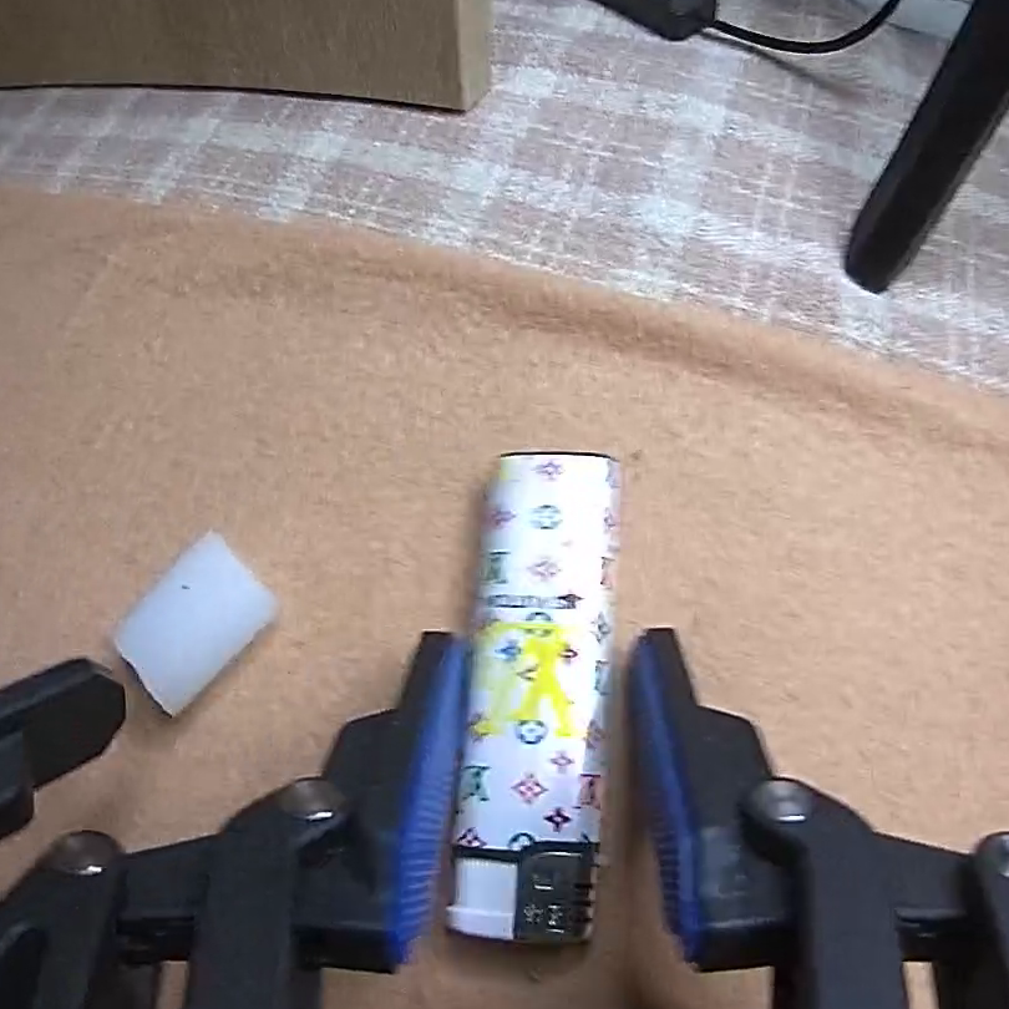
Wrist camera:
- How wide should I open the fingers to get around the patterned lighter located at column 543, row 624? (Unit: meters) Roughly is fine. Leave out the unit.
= 0.02
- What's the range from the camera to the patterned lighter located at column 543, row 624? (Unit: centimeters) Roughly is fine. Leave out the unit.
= 12
